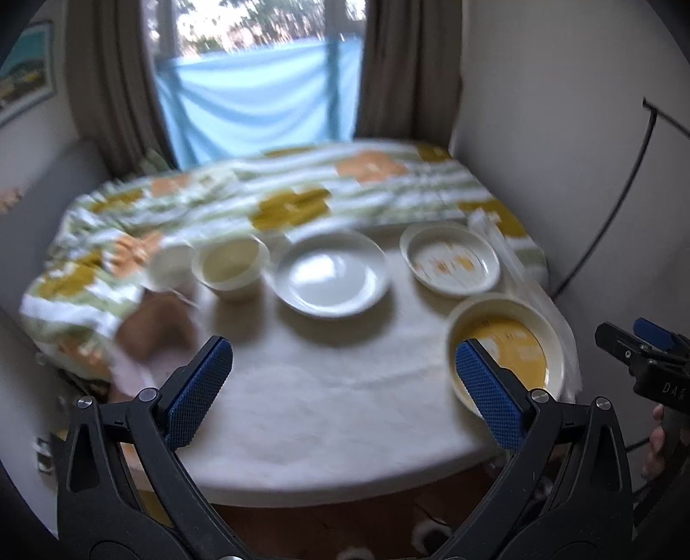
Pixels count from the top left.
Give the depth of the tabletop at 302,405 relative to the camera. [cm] 28.5 cm
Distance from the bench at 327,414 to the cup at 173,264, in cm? 36.9 cm
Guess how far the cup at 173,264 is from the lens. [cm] 41.5 cm
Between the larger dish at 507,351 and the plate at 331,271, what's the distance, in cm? 31.0 cm
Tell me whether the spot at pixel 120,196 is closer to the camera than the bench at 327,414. no
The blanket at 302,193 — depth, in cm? 93.3 cm
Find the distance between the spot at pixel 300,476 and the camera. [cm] 22.1 cm
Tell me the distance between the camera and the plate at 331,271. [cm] 44.4 cm
